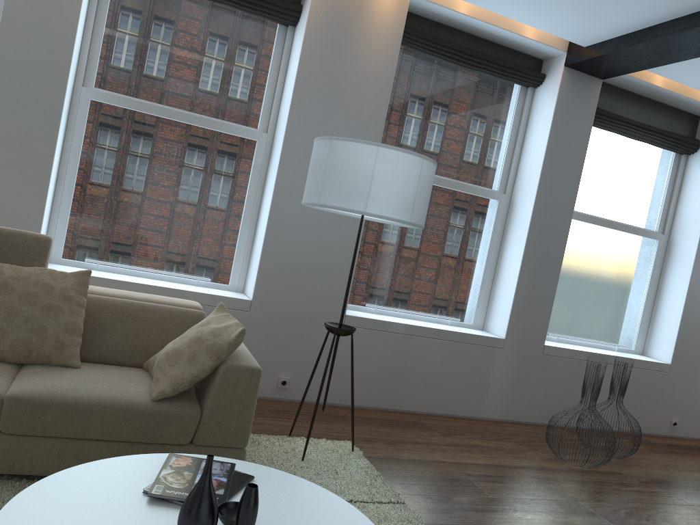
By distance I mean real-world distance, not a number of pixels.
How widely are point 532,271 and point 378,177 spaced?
2.34 metres

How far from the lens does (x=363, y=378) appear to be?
14.8ft

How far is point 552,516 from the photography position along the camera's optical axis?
321 centimetres

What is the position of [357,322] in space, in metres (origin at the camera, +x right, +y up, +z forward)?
(0.06, -0.44, 4.43)

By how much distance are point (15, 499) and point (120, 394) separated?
1.02 meters

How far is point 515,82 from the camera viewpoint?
5.00 metres

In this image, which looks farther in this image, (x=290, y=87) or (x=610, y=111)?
(x=610, y=111)

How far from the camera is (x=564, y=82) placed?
4.81 m

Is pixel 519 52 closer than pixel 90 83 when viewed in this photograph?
No

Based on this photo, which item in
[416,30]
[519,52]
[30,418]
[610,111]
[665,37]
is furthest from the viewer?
[610,111]

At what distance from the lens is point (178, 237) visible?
426cm

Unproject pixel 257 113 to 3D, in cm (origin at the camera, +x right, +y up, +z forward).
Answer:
(-67, 107, 438)

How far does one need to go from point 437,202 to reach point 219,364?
2749 millimetres

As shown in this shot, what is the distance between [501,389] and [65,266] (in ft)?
11.1

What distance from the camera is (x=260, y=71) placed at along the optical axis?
4.36 meters

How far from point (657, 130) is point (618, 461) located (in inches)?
114

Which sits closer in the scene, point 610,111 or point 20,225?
point 20,225

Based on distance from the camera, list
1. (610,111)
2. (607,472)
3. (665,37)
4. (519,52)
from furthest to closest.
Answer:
(610,111) → (519,52) → (607,472) → (665,37)

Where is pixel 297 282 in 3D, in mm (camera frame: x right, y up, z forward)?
(-366, -141, 4244)

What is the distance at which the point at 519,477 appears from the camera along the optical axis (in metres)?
3.71

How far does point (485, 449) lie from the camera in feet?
13.6

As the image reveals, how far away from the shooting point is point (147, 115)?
4100mm

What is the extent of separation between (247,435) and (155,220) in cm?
203
